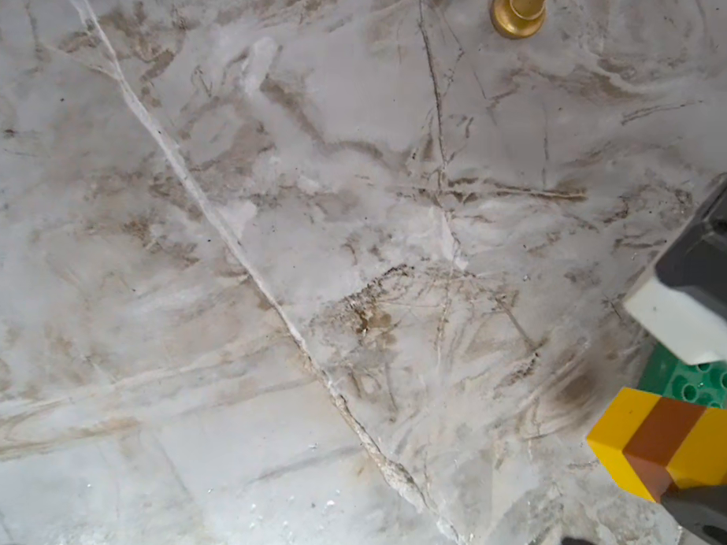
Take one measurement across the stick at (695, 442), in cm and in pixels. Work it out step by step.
True span ≈ 3.3 cm
Endpoints: (686, 489), (704, 406)
Apparent span = sqrt((704 - 686)^2 + (489 - 406)^2) = 85 px
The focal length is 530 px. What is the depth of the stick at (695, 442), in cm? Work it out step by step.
Distance = focal length * true span / apparent span = 530 * 3.3 / 85 = 20.6 cm
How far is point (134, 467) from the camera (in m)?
0.25
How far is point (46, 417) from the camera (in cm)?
24.3
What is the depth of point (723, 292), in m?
0.14
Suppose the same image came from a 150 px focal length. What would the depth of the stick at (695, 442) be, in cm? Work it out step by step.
Distance = focal length * true span / apparent span = 150 * 3.3 / 85 = 5.8 cm
